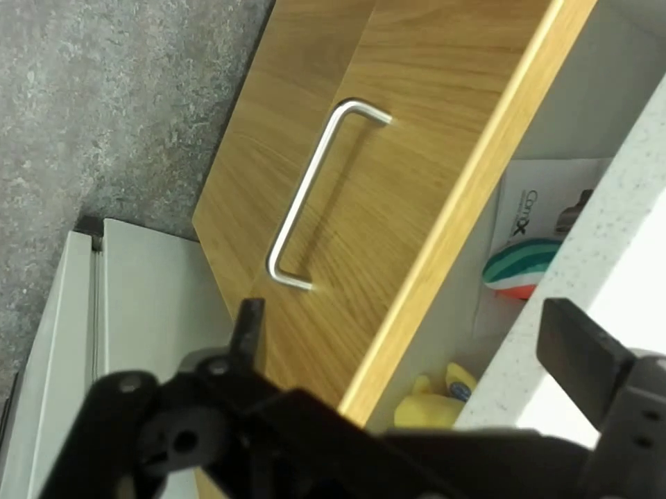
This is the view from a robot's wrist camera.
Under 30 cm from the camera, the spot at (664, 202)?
yes
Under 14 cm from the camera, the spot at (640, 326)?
no
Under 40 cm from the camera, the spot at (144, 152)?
no
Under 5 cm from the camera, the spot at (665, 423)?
no
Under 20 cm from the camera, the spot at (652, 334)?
no
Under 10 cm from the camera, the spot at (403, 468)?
yes
